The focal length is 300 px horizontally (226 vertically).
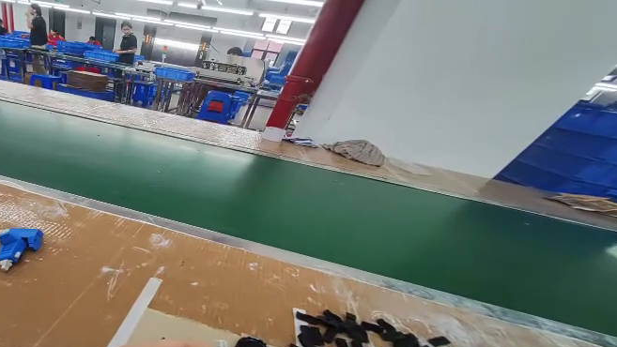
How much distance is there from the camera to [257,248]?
0.477m

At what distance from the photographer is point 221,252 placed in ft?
1.390

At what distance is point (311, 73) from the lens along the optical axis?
2.060 metres

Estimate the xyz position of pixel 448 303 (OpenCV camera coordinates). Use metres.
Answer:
(0.185, 0.248, 0.540)

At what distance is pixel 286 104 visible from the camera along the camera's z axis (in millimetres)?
2042

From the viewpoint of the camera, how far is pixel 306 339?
0.336m

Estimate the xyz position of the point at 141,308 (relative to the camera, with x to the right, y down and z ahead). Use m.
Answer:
(-0.163, 0.193, 0.271)

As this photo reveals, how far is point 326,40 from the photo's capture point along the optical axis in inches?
80.05

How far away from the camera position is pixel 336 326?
0.371m

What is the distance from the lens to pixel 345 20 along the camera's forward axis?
2.053 metres

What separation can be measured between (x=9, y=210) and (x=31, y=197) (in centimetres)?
5.4

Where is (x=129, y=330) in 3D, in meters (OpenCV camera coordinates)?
(-0.161, 0.206, 0.242)

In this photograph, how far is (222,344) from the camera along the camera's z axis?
6.86 inches

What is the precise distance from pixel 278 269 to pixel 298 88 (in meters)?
1.825
